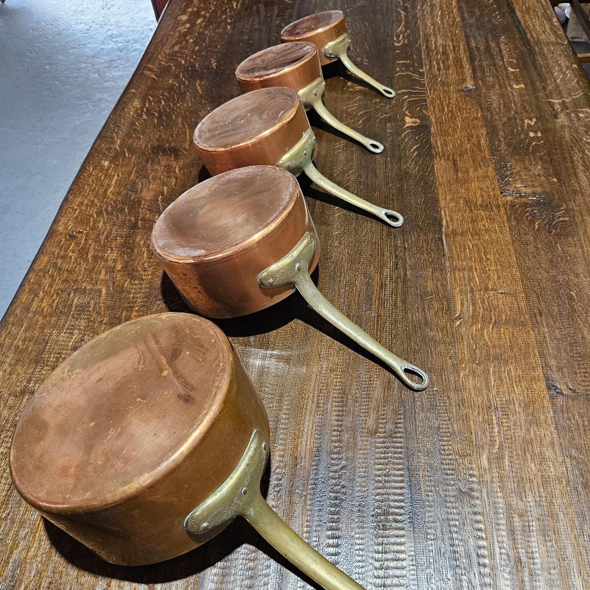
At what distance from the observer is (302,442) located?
0.68 meters

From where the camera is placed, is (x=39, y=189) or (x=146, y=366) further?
(x=39, y=189)

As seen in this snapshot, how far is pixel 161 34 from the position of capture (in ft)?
5.06

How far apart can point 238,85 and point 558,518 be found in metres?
1.13

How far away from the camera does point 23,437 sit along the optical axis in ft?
1.76

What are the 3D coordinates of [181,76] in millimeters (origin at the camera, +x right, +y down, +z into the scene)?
(-291, -561, 1369)

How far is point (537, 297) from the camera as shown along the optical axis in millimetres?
777

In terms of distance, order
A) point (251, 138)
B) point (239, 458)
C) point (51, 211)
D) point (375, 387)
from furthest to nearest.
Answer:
point (51, 211) > point (251, 138) > point (375, 387) > point (239, 458)

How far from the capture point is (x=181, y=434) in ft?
1.61

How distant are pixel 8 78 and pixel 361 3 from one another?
7.92 ft

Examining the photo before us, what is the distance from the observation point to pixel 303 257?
0.74 meters

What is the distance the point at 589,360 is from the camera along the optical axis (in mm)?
697

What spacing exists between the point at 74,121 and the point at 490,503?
2790 mm

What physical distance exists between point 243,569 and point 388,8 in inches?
58.8

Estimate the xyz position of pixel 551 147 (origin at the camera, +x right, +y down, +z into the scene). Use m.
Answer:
(0.47, -0.27, 0.99)

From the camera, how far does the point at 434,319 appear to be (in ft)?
2.56

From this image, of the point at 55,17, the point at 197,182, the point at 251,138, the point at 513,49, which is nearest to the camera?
the point at 251,138

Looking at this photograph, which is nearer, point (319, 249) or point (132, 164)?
point (319, 249)

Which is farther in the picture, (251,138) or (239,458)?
(251,138)

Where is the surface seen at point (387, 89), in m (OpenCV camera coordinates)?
(0.21, -0.47, 1.23)

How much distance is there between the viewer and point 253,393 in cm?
58

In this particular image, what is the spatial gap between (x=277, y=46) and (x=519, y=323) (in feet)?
2.65

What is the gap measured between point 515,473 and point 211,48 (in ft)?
4.34
